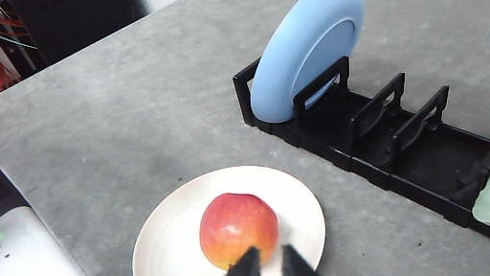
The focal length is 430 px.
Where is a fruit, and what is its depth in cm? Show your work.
Position in the image: (238, 220)
Endpoints: (200, 231), (277, 231)
Size in the image = 277 - 200 = 77 px
Actual size ~ 7.3 cm
Depth = focal length * actual size / size in the image = 430 * 7.3 / 77 = 40.8 cm
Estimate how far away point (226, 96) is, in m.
0.676
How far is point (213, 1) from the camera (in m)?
0.946
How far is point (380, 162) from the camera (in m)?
0.500
